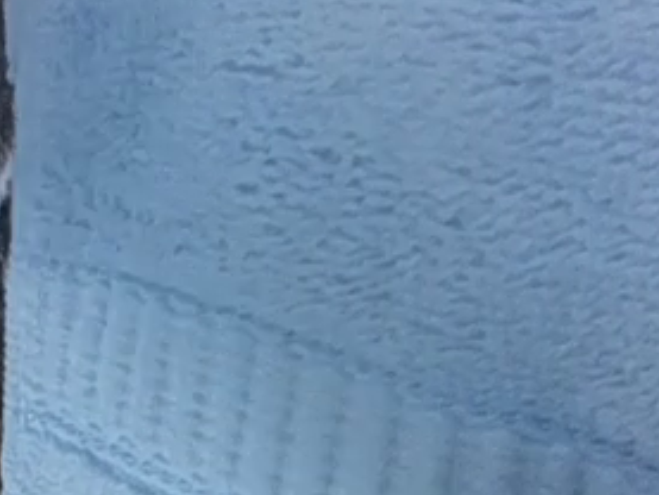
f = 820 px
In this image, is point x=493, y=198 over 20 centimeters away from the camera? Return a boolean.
False
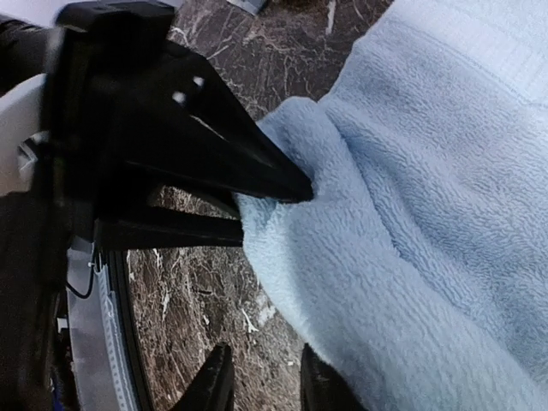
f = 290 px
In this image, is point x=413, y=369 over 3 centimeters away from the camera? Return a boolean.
True
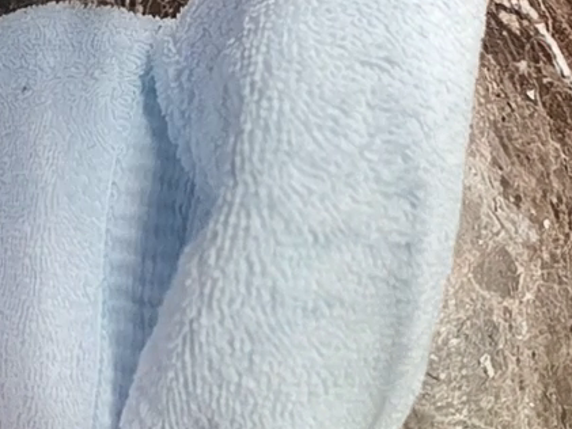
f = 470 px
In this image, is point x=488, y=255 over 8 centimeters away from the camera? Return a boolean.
True
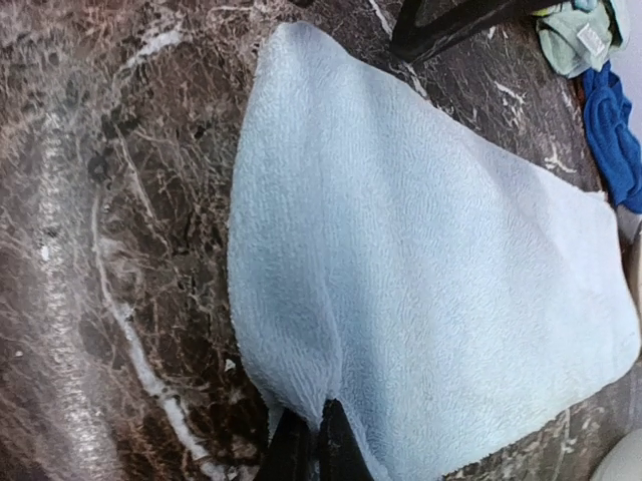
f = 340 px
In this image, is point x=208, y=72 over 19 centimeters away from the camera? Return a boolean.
False
